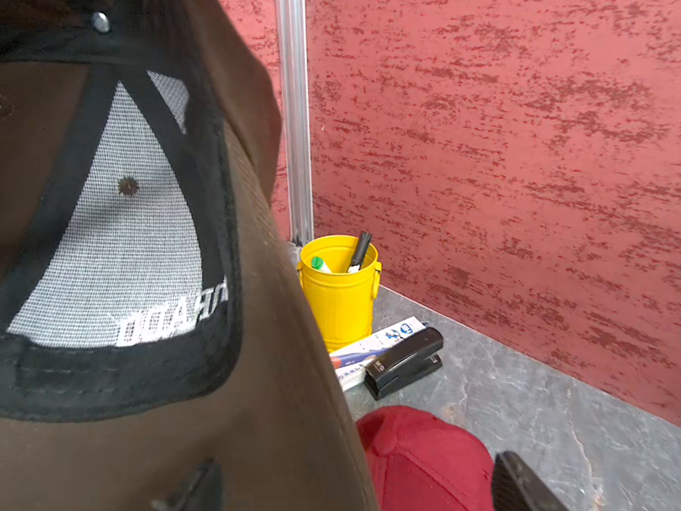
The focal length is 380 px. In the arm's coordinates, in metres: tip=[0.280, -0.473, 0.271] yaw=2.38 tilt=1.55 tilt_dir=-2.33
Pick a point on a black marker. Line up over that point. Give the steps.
Black marker: at (359, 249)
Spot straight below the gripper: below the image
Offset right in the image ≈ 0.009 m
Offset up in the image ≈ 0.376 m
Image right, in the arm's axes = (cos(yaw), sin(yaw)) = (cos(2.38), sin(2.38)) = (-0.724, 0.690)
Image up, in the arm's axes = (-sin(yaw), cos(yaw)) = (-0.690, -0.724)
Move = offset right × image right + offset up × image up = 0.009 × (-0.724, 0.690) + 0.376 × (-0.690, -0.724) = (-0.266, -0.266) m
New position = tip + move = (0.280, -0.473) + (-0.266, -0.266) = (0.014, -0.739) m
Distance to move = √((-0.266)² + (-0.266)²) = 0.376 m
Lined up before the move (within 0.02 m)? 0.376 ≥ 0.02, so no
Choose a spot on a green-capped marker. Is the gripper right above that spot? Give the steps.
Green-capped marker: at (319, 263)
Spot straight below the gripper: below the image
Offset right in the image ≈ -0.039 m
Offset up in the image ≈ 0.335 m
Image right, in the arm's axes = (cos(yaw), sin(yaw)) = (cos(2.38), sin(2.38)) = (-0.724, 0.690)
Image up, in the arm's axes = (-sin(yaw), cos(yaw)) = (-0.690, -0.724)
Move = offset right × image right + offset up × image up = -0.039 × (-0.724, 0.690) + 0.335 × (-0.690, -0.724) = (-0.203, -0.269) m
New position = tip + move = (0.280, -0.473) + (-0.203, -0.269) = (0.077, -0.742) m
Distance to move = √((-0.203)² + (-0.269)²) = 0.337 m
Lined up (within 0.02 m)? 0.337 ≥ 0.02, so no
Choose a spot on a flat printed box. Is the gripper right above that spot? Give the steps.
Flat printed box: at (376, 340)
Spot straight below the gripper: below the image
Offset right in the image ≈ 0.035 m
Offset up in the image ≈ 0.327 m
Image right, in the arm's axes = (cos(yaw), sin(yaw)) = (cos(2.38), sin(2.38)) = (-0.724, 0.690)
Image up, in the arm's axes = (-sin(yaw), cos(yaw)) = (-0.690, -0.724)
Move = offset right × image right + offset up × image up = 0.035 × (-0.724, 0.690) + 0.327 × (-0.690, -0.724) = (-0.251, -0.213) m
New position = tip + move = (0.280, -0.473) + (-0.251, -0.213) = (0.029, -0.686) m
Distance to move = √((-0.251)² + (-0.213)²) = 0.329 m
Lined up (within 0.02 m)? 0.329 ≥ 0.02, so no
